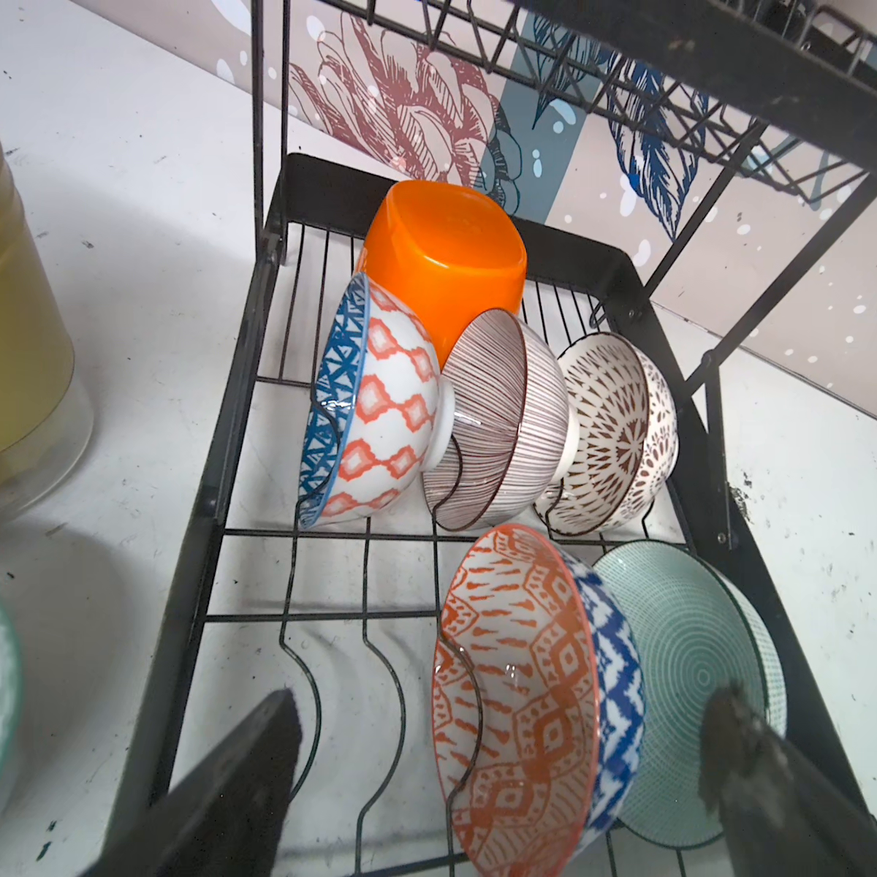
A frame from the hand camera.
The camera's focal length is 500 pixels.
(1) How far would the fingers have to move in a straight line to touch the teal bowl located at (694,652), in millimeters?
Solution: Approximately 153 millimeters
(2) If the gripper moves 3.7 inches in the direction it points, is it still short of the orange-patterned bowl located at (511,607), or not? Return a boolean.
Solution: True
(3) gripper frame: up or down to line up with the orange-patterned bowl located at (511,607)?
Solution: Down
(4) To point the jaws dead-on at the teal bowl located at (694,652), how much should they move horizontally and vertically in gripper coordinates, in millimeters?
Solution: 85 millimeters to the right; 90 millimeters down
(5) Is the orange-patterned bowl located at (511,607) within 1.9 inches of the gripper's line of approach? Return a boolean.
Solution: False
